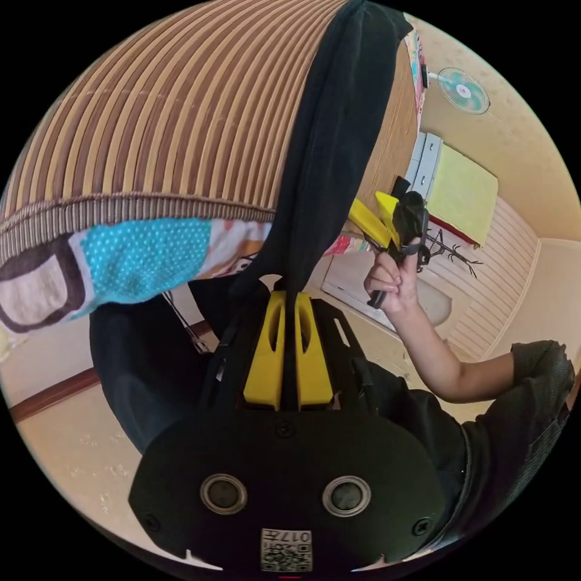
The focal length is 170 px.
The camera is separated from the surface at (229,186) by 13 centimetres.
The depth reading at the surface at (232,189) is 13 centimetres.
